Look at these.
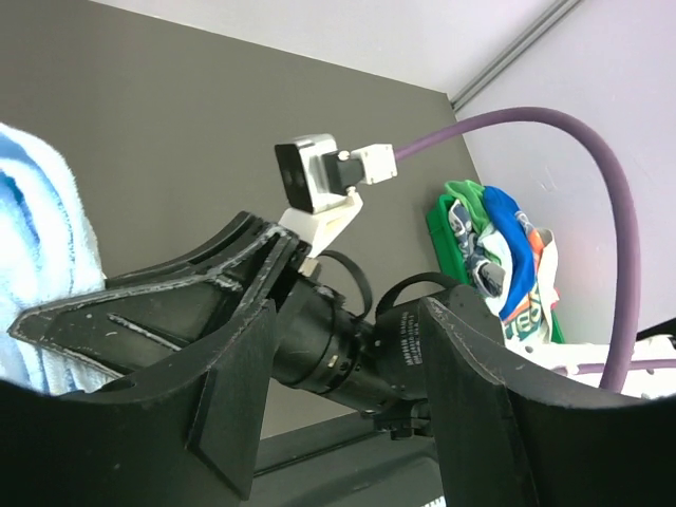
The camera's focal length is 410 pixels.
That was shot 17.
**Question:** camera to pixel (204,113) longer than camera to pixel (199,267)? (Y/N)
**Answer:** Y.

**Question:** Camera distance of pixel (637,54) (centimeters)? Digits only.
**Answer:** 78.6

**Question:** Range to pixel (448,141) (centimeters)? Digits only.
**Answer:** 102.1

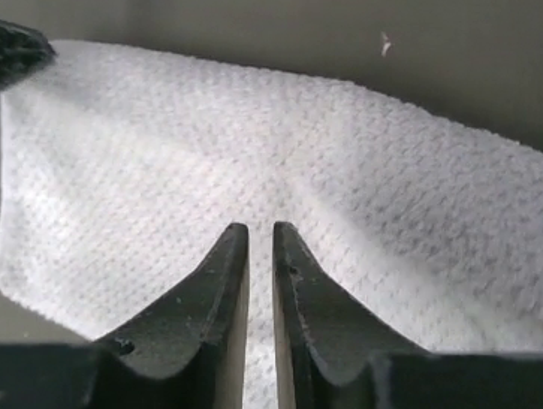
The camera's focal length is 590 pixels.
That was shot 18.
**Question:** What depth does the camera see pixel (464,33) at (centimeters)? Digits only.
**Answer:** 17.0

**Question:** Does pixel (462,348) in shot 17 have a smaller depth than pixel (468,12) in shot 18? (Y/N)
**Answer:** Y.

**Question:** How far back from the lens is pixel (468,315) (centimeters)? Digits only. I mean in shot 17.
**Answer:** 22.6

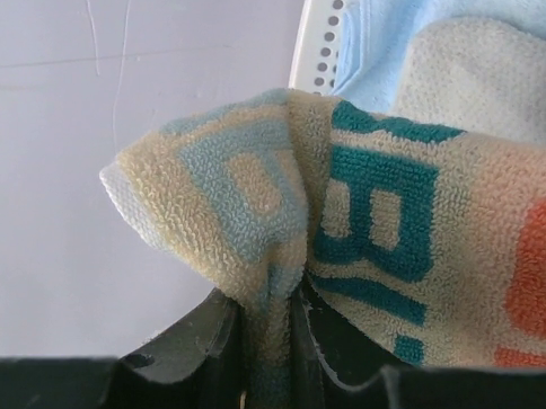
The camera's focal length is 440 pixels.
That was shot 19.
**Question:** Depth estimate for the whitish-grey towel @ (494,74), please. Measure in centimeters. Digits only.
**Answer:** 21.0

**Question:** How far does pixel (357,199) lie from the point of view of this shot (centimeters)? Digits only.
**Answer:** 12.9

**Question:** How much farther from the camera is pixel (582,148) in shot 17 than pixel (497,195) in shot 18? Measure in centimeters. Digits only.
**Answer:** 72.4

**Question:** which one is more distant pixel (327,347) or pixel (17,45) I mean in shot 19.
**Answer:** pixel (17,45)

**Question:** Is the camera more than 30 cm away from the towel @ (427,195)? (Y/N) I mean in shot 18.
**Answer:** N.

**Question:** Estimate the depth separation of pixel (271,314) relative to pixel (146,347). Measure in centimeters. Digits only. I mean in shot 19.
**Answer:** 2.8

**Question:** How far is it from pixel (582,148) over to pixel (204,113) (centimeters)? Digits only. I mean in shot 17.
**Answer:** 76.9

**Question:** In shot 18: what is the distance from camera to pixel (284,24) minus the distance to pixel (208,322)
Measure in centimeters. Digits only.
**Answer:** 11.6

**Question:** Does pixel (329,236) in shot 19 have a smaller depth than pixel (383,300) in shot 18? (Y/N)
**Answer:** Y.

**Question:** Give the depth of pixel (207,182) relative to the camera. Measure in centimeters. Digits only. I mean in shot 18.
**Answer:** 21.1

